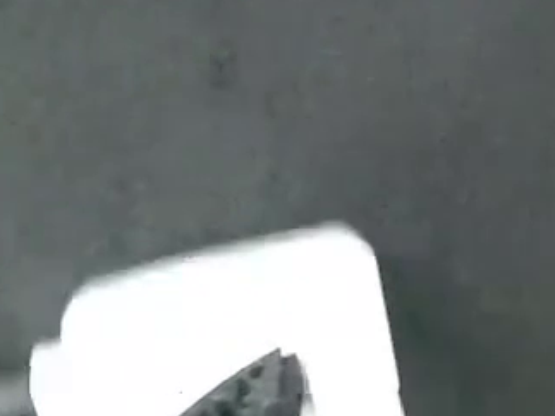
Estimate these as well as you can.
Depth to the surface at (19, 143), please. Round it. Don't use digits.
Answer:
five inches
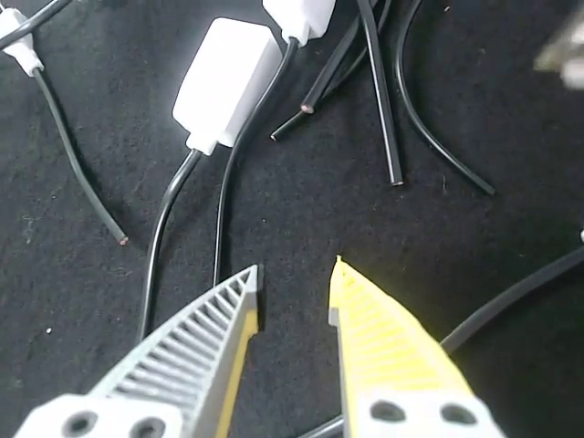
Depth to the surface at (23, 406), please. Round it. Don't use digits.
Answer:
seven inches
